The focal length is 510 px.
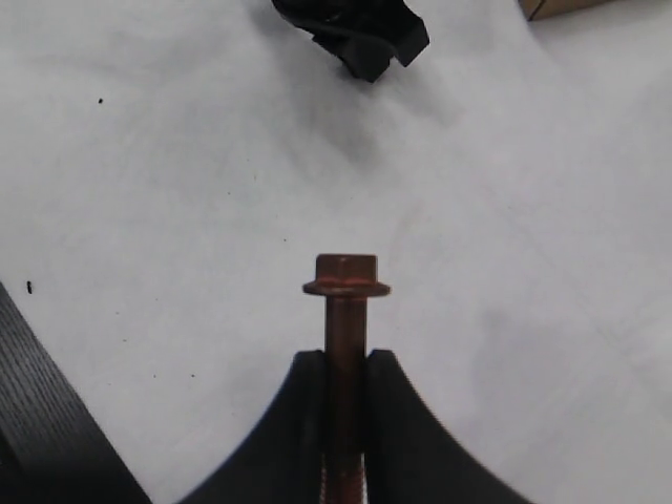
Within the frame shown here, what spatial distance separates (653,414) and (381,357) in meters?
0.335

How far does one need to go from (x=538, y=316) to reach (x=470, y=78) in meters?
0.183

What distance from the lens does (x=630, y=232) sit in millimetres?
383

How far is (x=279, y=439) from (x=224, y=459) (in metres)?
0.278

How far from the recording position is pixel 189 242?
1.159 feet

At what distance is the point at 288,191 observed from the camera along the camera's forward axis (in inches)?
14.44

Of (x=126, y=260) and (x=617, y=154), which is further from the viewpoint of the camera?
(x=617, y=154)

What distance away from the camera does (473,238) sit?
37.2 cm

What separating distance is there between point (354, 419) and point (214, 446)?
0.255 metres

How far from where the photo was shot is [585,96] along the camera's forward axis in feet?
1.317

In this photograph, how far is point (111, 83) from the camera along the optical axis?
370mm

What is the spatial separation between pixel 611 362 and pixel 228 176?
295mm

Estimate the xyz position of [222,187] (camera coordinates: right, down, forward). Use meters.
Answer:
(-0.082, -0.030, 0.363)

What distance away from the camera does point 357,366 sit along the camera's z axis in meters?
0.109

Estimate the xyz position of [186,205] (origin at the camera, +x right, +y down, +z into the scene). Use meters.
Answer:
(-0.106, -0.017, 0.358)

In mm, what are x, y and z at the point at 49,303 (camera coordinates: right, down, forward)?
(-186, 47, 337)

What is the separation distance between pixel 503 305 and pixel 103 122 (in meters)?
0.306

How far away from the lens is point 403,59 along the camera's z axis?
315 mm

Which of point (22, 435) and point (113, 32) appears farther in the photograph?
point (113, 32)

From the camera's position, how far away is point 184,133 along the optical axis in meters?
0.368
